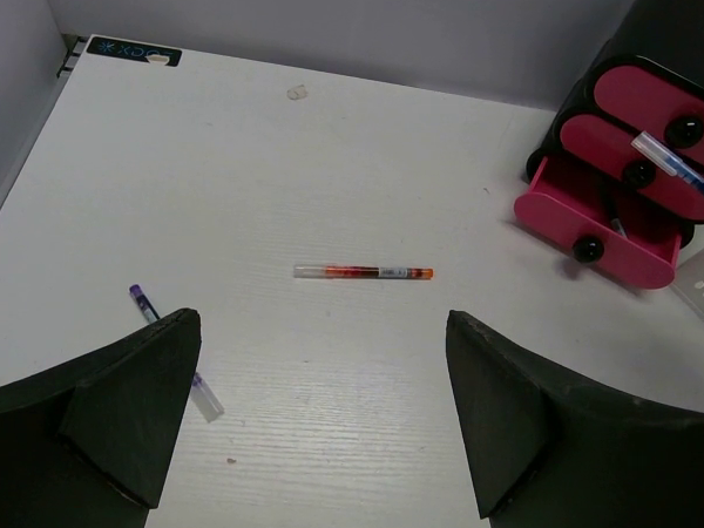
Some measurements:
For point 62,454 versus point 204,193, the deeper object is point 204,193.
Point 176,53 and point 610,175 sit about 54.5 cm from each other.
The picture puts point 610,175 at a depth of 51.2 cm.
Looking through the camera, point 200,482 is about 34.5 cm away.
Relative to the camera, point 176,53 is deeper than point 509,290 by 9.4 cm.
